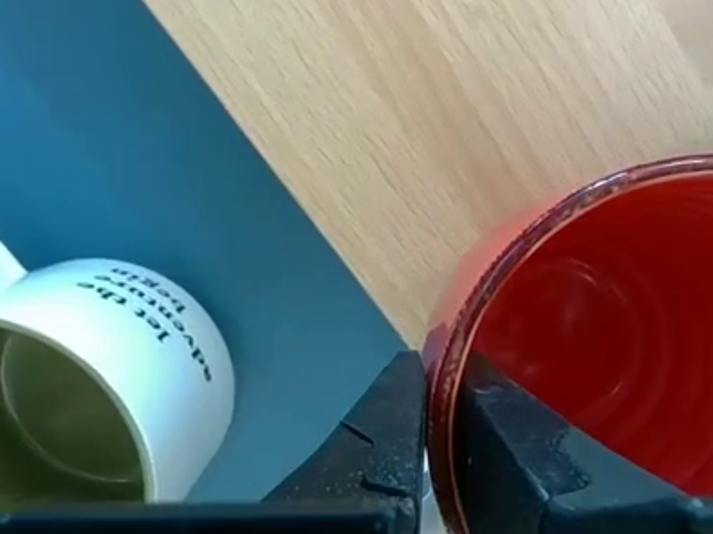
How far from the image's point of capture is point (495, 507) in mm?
74

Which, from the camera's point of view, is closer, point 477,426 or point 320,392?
point 477,426

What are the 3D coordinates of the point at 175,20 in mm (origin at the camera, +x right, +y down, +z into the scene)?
(-54, -74, 184)

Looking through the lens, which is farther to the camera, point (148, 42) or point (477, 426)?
point (148, 42)

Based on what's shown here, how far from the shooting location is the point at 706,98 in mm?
181

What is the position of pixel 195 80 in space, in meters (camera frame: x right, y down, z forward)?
(-0.060, -0.071, 0.229)

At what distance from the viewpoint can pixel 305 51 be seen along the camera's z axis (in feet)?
0.600

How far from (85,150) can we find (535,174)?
172 millimetres

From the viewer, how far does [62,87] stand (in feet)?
0.770

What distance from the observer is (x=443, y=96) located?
18.3cm

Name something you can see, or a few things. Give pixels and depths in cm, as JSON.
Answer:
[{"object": "white mug", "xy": [35, 386], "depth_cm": 24.4}, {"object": "red mug", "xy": [706, 359], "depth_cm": 13.0}]

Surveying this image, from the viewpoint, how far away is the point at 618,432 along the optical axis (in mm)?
141

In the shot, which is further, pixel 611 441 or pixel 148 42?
pixel 148 42

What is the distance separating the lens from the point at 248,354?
24.8cm

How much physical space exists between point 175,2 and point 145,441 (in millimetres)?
128

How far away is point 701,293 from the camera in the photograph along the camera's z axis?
0.127 meters

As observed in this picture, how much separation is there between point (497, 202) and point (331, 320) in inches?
3.52

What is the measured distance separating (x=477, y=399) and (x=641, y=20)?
0.152 metres
